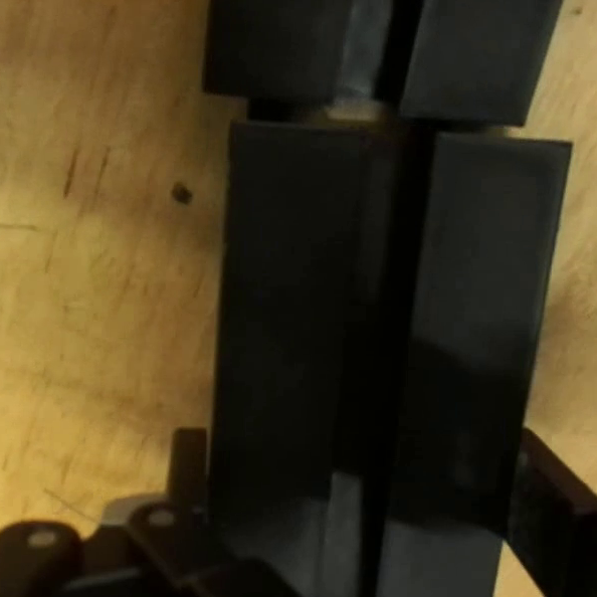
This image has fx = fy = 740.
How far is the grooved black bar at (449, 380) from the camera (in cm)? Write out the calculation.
Physical size ≈ 2.4 cm
Edges: (405, 375), (527, 391)
Size in the image = √((527 − 405)² + (391 − 375)²) = 123 px
Distance = focal length × physical size ÷ size in the image = 740 × 2.4 ÷ 123 = 14.4 cm
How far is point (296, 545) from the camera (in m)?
0.152
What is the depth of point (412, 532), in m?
0.153
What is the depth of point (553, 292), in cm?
17.8
